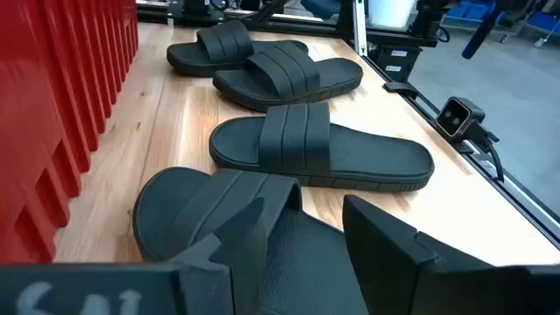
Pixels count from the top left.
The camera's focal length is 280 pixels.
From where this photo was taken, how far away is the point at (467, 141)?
Approximately 39.6 cm.
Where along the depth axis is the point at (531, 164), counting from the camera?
Approximately 176.4 cm.
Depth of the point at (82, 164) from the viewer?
Approximately 26.5 cm.
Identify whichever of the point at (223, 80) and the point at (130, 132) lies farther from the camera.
The point at (223, 80).
